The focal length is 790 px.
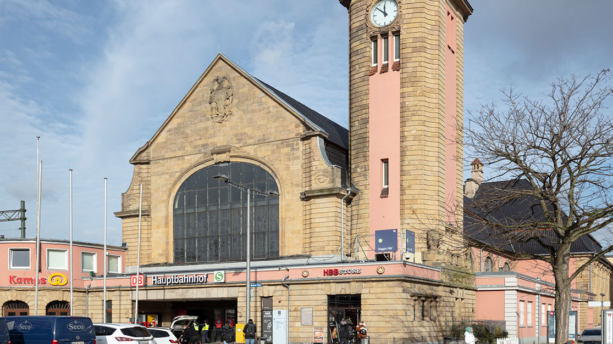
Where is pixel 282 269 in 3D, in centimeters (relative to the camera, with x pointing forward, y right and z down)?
(4474, -132, 546)

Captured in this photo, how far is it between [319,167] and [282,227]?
4.63 meters

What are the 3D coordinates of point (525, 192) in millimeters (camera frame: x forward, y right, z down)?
(28938, 8018, 754)

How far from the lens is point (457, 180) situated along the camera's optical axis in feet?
171

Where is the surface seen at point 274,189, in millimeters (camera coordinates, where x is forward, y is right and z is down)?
(50513, -2061, 1068)

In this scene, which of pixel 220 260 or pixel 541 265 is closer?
pixel 220 260

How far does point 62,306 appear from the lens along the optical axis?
5538 cm

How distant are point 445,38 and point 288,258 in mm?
17145

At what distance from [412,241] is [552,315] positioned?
25099 mm

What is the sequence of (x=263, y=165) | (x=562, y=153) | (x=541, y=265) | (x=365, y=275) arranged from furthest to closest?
(x=541, y=265)
(x=263, y=165)
(x=365, y=275)
(x=562, y=153)

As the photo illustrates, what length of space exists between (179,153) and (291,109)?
9395 mm

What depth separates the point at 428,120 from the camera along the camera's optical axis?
47.7 m

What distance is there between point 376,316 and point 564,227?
1434cm

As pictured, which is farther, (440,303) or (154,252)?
(154,252)

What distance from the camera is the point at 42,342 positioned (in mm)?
29115

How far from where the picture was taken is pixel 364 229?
48287mm

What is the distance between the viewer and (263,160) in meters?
51.0

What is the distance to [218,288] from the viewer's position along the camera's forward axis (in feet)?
155

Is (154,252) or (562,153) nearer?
(562,153)

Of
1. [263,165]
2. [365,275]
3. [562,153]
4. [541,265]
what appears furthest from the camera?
[541,265]

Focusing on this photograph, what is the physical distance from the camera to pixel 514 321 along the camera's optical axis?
53.8 meters

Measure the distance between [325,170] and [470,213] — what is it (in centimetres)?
1805

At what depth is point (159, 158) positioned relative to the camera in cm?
5581
